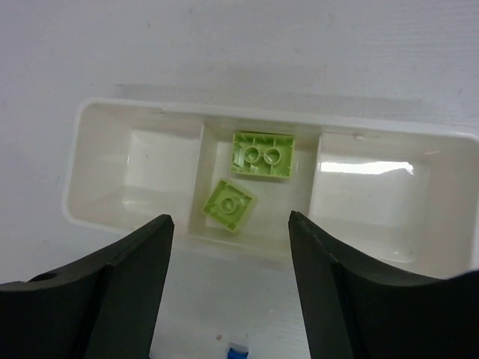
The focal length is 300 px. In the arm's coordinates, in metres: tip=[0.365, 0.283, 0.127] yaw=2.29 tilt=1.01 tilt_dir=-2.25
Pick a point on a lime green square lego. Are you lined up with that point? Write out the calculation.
Lime green square lego: at (230, 203)
Spot straight below the gripper: (265, 217)
Gap right in the picture ≈ -0.024 m
Gap up in the picture ≈ 0.010 m
Picture right, in the arm's axes = (cos(yaw), sin(yaw)) = (cos(2.29), sin(2.29)) = (-0.659, 0.752)
Picture up, in the arm's axes = (-sin(yaw), cos(yaw)) = (-0.752, -0.659)
Move = gap right · picture right + gap up · picture up = -0.024 · (-0.659, 0.752) + 0.010 · (-0.752, -0.659) = (0.008, -0.025) m
Goal = tip + move = (0.365, 0.283) + (0.008, -0.025) = (0.373, 0.258) m
Length of the move = √(0.008² + (-0.025)²) = 0.026 m
Lined up (within 0.02 m)? 0.026 ≥ 0.02, so no
